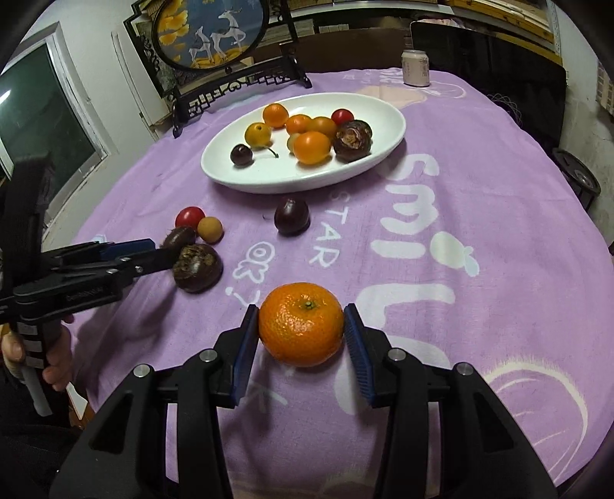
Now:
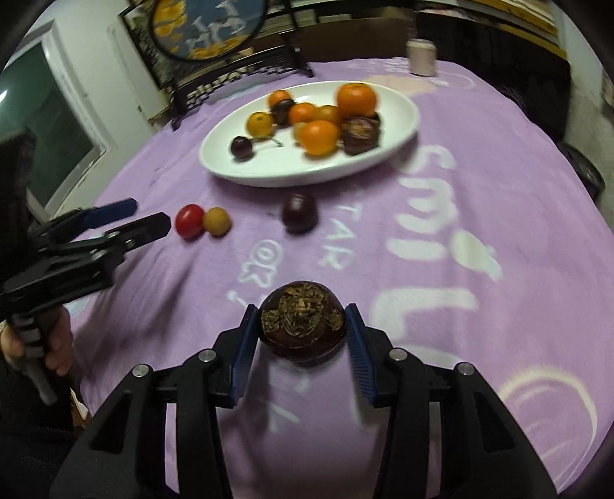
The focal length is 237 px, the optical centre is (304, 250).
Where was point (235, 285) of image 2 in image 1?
[231, 281]
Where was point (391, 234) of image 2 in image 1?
[375, 235]
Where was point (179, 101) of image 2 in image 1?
[180, 110]
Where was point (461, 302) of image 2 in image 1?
[439, 296]
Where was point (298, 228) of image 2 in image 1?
[290, 230]
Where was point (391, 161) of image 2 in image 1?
[378, 169]
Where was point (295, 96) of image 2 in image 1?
[290, 108]
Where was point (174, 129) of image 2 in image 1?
[175, 136]
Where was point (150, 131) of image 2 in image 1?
[151, 137]
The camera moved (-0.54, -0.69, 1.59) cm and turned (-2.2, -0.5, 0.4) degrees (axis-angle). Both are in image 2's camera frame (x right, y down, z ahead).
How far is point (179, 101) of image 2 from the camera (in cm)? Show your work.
In image 1: (180, 110)
Lens distortion: too large to triangulate
Depth by eye: about 48.7 cm
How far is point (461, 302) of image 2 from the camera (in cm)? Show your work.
In image 1: (439, 296)
Lens distortion: too large to triangulate
Depth by eye: about 11.5 cm
